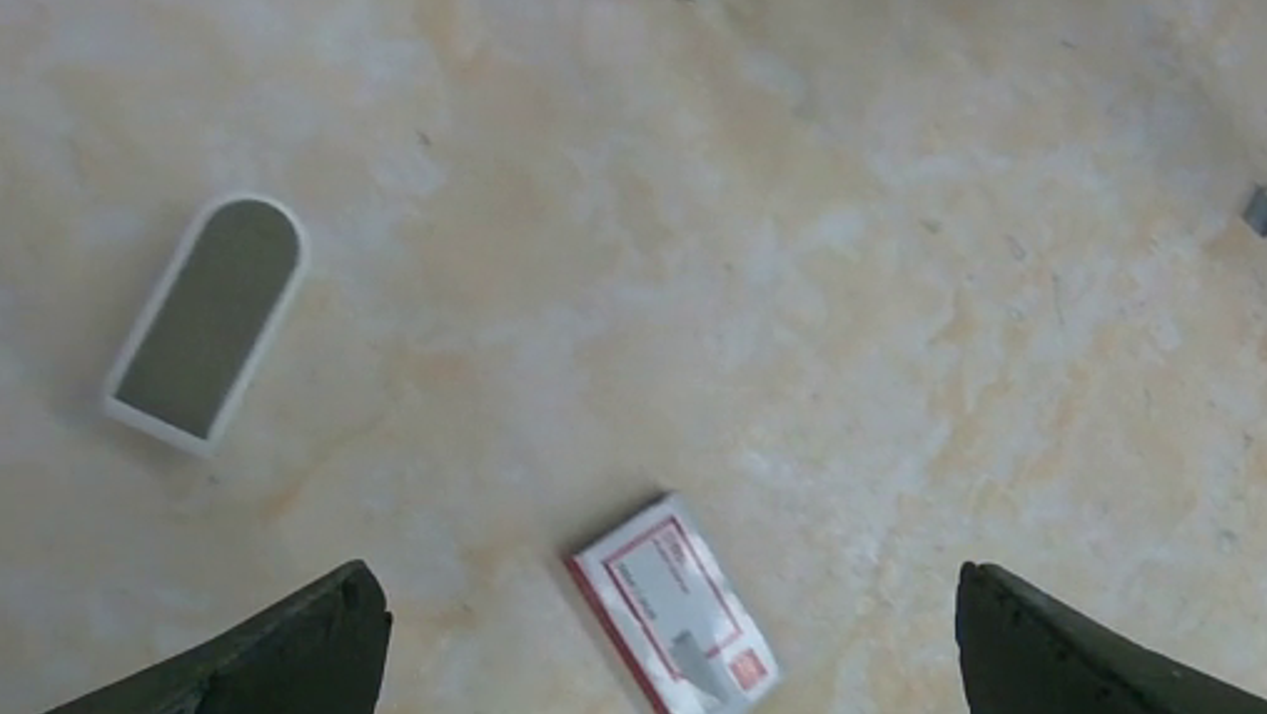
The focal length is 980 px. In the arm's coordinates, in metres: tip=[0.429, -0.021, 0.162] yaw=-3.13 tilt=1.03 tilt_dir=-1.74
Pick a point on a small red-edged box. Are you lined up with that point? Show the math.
Small red-edged box: at (649, 577)
Going straight down, the gripper lands at: (540, 595)
Error right in the picture ≈ 0.031 m
Error up in the picture ≈ 0.005 m
Picture right, in the arm's axes = (cos(yaw), sin(yaw)) = (cos(-3.13), sin(-3.13)) = (-1.000, -0.012)
Picture up, in the arm's axes = (-sin(yaw), cos(yaw)) = (0.012, -1.000)
Move = error right × picture right + error up × picture up = 0.031 × (-1.000, -0.012) + 0.005 × (0.012, -1.000) = (-0.031, -0.005) m
New position = tip + move = (0.429, -0.021) + (-0.031, -0.005) = (0.398, -0.026) m
Distance to move = √((-0.031)² + (-0.005)²) = 0.031 m
Lined up (within 0.02 m)? 0.031 ≥ 0.02, so no
